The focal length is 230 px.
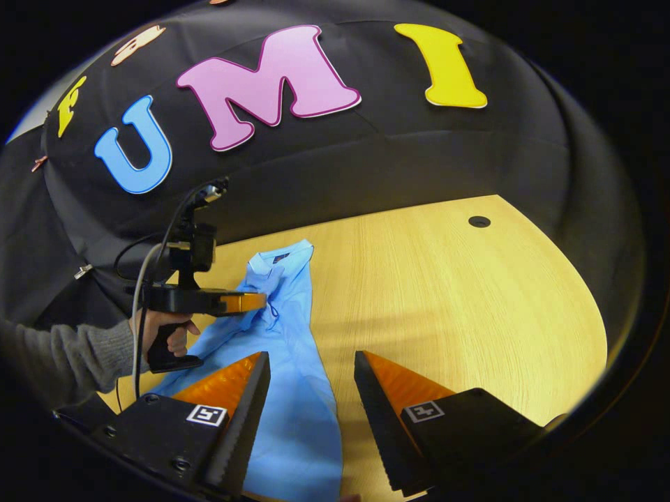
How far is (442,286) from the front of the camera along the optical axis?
312 millimetres

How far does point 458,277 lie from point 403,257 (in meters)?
0.114

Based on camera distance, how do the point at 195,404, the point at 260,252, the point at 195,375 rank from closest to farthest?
the point at 195,404
the point at 195,375
the point at 260,252

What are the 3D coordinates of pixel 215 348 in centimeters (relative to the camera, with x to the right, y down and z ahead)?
(-20.0, 19.0, 30.9)

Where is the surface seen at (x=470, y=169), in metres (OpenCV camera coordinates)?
(0.351, -0.234, 0.458)

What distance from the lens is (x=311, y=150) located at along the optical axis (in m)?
0.460

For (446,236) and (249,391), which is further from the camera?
(446,236)

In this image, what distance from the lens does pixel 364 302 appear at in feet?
1.098

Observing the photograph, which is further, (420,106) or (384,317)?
(420,106)

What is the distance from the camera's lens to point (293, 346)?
0.929 feet

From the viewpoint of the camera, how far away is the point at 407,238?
445 mm

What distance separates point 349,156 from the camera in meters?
0.472

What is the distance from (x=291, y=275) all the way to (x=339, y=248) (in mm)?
124

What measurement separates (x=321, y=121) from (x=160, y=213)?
565 mm

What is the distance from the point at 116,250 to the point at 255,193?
0.698 metres

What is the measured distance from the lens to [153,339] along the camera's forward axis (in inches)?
7.14

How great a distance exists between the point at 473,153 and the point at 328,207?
423 mm

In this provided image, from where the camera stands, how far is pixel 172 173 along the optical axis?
1.501 feet

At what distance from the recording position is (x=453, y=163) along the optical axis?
0.457 meters

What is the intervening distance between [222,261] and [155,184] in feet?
1.131

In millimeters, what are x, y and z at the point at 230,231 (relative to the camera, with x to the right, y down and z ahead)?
(-331, -74, 657)

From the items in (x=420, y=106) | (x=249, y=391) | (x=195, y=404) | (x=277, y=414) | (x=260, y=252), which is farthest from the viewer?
(x=260, y=252)

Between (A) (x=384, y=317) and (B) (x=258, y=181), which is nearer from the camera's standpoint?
(A) (x=384, y=317)
